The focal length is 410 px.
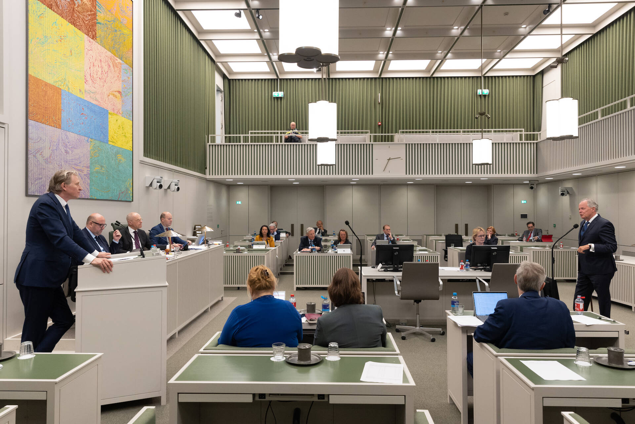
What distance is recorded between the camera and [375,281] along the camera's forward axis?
6523 millimetres

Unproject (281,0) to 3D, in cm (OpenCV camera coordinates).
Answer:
(-20, -119, 232)

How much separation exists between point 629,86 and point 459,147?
435 centimetres

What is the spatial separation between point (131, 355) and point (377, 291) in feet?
13.2

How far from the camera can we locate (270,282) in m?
2.90

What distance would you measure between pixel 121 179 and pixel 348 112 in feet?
32.4

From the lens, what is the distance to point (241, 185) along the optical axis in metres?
15.3

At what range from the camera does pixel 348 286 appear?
9.32 ft

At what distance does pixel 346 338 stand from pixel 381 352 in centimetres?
31

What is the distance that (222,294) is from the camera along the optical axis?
830 centimetres

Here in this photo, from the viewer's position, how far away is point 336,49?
232 cm

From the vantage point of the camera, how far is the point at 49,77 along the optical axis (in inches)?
208

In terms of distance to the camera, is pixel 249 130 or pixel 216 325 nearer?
pixel 216 325

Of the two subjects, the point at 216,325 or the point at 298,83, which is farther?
the point at 298,83

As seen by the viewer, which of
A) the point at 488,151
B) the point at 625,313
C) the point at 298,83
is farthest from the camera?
the point at 298,83

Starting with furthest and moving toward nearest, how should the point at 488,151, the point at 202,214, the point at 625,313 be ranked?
the point at 202,214 → the point at 488,151 → the point at 625,313

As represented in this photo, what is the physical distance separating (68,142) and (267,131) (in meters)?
8.61

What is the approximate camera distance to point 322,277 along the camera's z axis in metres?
9.32

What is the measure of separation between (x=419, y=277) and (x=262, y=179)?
8.33 m

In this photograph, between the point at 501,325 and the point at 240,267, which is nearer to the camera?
the point at 501,325

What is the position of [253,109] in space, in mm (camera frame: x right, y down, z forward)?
(-2382, -3842, 15391)

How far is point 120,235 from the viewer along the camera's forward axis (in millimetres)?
5832

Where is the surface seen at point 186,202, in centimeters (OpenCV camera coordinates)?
(-344, -25, 1082)
